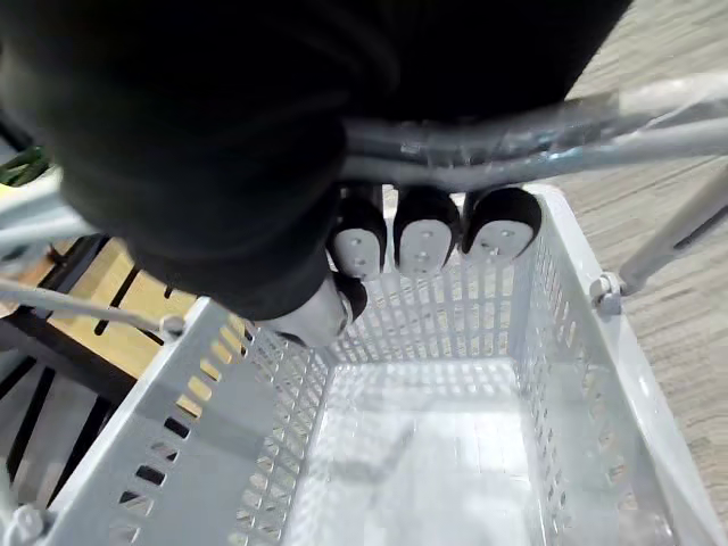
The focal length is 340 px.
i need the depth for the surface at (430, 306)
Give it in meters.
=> 0.354m
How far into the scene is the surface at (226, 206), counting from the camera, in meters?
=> 0.054m
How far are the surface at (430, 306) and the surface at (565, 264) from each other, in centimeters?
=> 17.6cm
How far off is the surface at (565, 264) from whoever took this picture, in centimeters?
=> 18.5cm
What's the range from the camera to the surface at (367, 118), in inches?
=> 2.6in
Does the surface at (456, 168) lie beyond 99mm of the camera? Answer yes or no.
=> No
